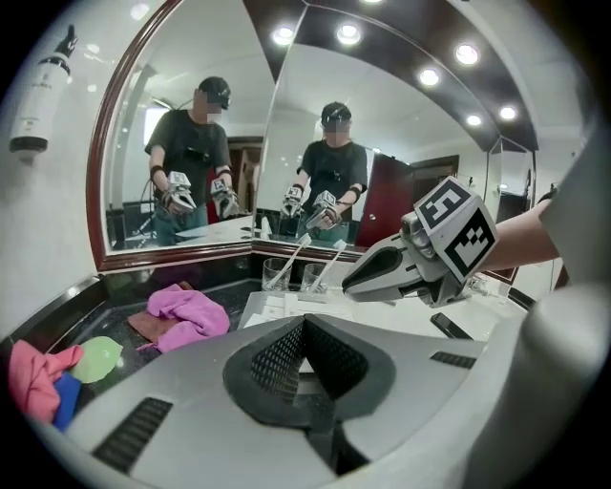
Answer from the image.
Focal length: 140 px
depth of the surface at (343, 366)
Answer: 6.1 cm.
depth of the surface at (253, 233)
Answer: 40.0 cm.
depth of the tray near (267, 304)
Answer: 27.7 cm.
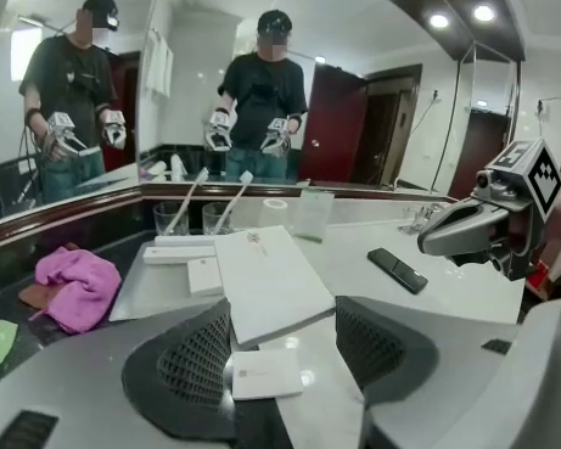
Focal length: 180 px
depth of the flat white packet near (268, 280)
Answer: 12.0 cm.
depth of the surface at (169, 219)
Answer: 37.9 cm.
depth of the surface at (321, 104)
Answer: 167.3 cm.
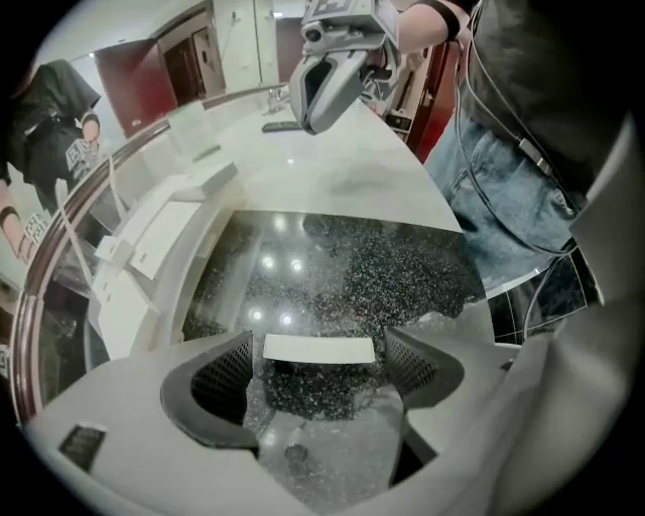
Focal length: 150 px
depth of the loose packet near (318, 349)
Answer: 8.9 cm.
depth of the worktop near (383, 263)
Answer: 15.0 cm.
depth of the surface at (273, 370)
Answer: 9.9 cm.
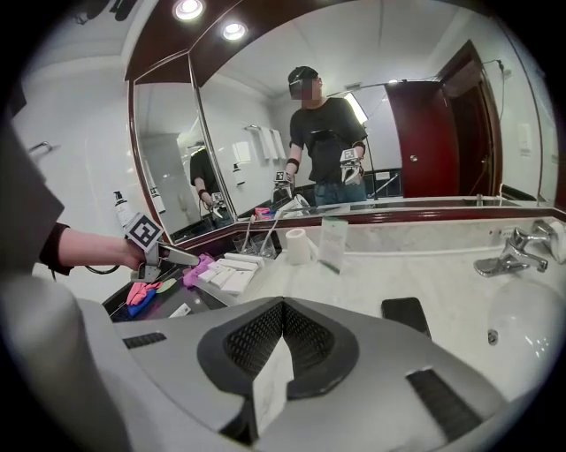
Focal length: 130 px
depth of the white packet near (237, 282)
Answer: 33.0 cm.
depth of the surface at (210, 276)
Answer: 37.9 cm.
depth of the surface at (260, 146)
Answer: 125.1 cm.
